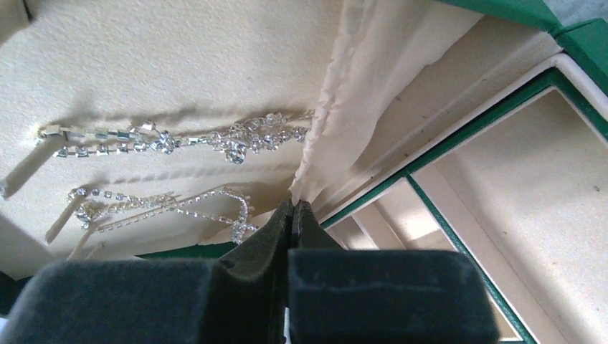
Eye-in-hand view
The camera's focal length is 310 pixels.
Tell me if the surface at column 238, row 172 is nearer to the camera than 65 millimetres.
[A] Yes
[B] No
[B] No
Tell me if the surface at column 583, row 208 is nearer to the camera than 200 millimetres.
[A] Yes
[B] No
[A] Yes
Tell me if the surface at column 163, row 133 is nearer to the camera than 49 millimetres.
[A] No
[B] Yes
[A] No
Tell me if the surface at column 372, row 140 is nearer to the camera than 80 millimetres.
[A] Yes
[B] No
[B] No
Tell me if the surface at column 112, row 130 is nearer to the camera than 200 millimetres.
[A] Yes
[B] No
[A] Yes
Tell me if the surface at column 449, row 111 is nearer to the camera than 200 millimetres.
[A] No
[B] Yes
[B] Yes
